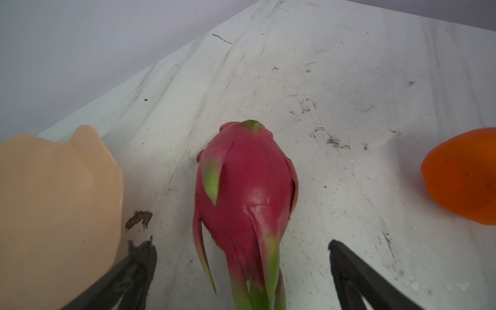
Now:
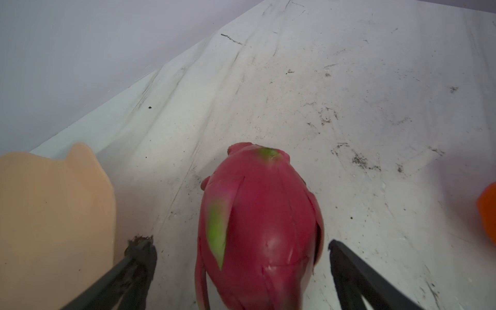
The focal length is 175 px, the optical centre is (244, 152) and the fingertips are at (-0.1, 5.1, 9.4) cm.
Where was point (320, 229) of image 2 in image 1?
[295, 184]
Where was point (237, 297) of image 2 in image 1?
[228, 236]
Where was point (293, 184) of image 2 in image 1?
[273, 149]
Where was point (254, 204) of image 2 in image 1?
[241, 161]
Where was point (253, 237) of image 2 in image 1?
[240, 184]
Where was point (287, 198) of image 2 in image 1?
[269, 157]
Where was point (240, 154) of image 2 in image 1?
[230, 127]
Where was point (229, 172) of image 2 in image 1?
[220, 141]
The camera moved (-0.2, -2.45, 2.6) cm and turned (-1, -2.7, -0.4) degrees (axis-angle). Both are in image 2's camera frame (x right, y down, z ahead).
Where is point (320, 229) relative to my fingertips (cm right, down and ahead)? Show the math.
Match in image 1: (295, 184)
Lens distortion: small
Without the rotation = (295, 184) rotated by (1, 2.7, 0.4) degrees = (304, 182)
Shift in y = 182 - 229 = -47 px
Pixels from centre = 182 - 152 = 30 px
Depth = (focal length * move down - pixels from centre * move ahead) / shift = (175 * (-2.45) - 30 * 2.6) / (-47) = (-428.75 - 78) / (-47) = -506.75 / (-47) = 10.8 cm
Right of the camera ≈ 4.7 cm
Down from the camera ≈ 4.4 cm
Offset = (right, down, depth) - fingertips = (4.7, 4.4, 10.8) - (-0.1, 5.1, 9.4) = (4.8, -0.7, 1.4) cm
Would the fingertips close on that exact spot? maybe
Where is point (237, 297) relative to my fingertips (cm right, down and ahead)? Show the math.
Match in image 1: (228, 236)
Lens distortion: small
Without the rotation = (228, 236) rotated by (1, 2.7, 0.4) degrees = (236, 232)
Shift in y = 232 - 297 = -65 px
Pixels from centre = 232 - 152 = 80 px
Depth = (focal length * move down - pixels from centre * move ahead) / shift = (175 * (-2.45) - 80 * 2.6) / (-65) = (-428.75 - 208) / (-65) = -636.75 / (-65) = 9.8 cm
Right of the camera ≈ -0.3 cm
Down from the camera ≈ 7.6 cm
Offset = (right, down, depth) - fingertips = (-0.3, 7.6, 9.8) - (-0.1, 5.1, 9.4) = (-0.2, 2.5, 0.4) cm
Would the fingertips close on that exact spot? no
